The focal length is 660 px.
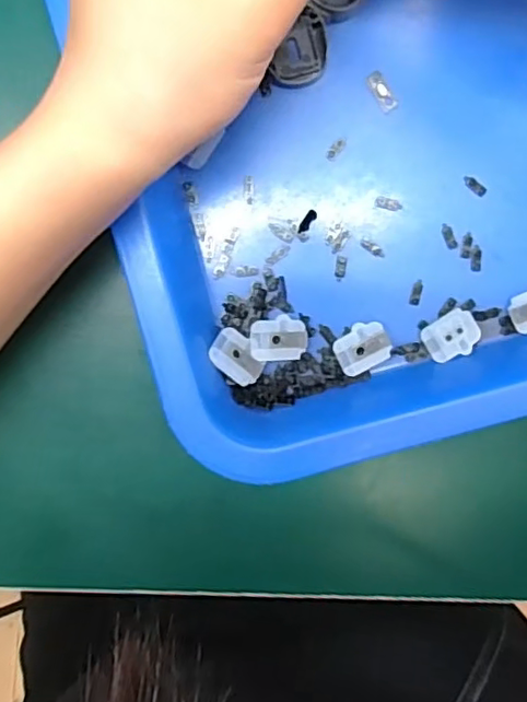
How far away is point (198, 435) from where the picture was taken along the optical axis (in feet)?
0.77

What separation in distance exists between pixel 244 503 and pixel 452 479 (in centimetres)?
8.9

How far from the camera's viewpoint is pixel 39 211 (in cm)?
18.4

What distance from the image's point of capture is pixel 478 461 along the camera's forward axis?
10.97 inches

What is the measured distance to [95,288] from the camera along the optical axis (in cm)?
25.9

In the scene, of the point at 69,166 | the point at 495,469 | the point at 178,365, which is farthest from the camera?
the point at 495,469

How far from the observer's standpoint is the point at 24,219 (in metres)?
0.18

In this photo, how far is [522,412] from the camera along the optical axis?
239 mm

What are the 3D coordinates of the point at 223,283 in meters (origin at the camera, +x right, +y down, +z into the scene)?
(-0.014, -0.026, 0.257)

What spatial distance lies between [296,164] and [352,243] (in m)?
0.04

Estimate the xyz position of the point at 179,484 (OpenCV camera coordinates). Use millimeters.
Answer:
(-31, 52, 265)

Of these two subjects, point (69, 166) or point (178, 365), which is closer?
point (69, 166)

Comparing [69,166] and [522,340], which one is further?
[522,340]

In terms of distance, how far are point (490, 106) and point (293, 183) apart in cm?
8.3

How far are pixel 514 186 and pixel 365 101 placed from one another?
68 millimetres

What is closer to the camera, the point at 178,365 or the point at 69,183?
the point at 69,183

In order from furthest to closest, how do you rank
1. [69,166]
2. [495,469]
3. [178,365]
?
[495,469] → [178,365] → [69,166]

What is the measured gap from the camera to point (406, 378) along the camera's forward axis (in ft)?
0.85

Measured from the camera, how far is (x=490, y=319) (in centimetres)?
25.9

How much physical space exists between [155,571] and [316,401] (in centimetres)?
9.0

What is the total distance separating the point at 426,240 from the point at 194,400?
10.9 cm

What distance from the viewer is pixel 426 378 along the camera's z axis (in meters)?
0.26

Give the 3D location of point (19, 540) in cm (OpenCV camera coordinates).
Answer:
(-9.0, 7.1, 26.3)
